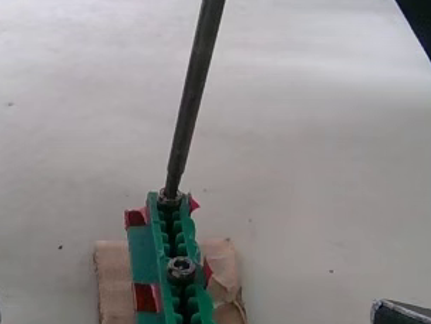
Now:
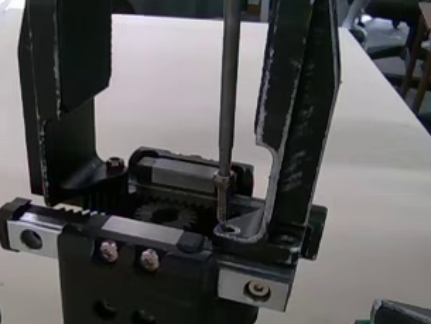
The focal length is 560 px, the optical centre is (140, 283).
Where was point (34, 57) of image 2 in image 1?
out of view
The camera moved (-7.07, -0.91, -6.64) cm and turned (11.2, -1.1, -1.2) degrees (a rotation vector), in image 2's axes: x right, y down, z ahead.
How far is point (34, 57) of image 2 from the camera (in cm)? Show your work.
In image 1: out of view, so can't triangulate
Depth by eye ≈ 12.1 cm
